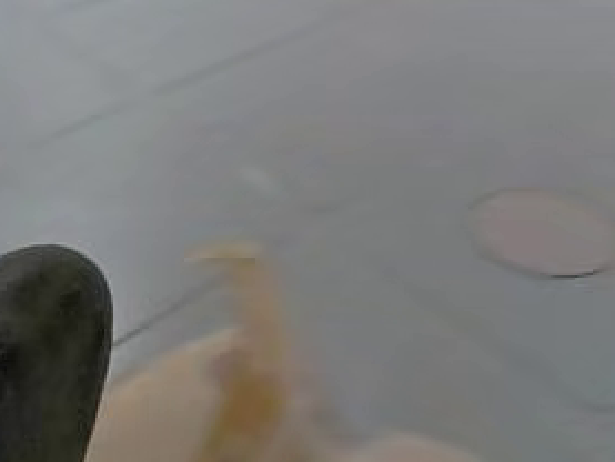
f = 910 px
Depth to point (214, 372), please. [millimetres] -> 219
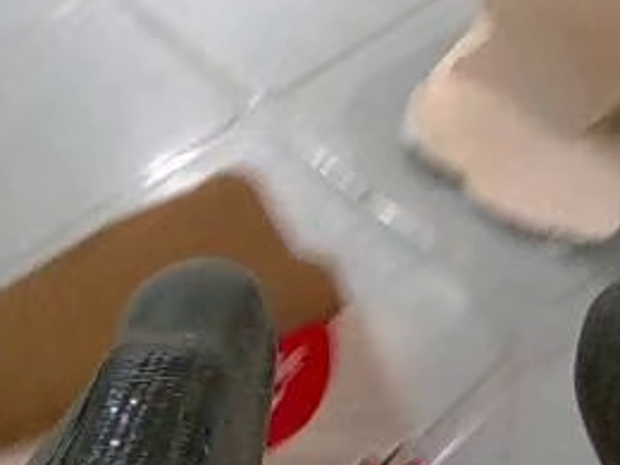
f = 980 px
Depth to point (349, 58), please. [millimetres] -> 270
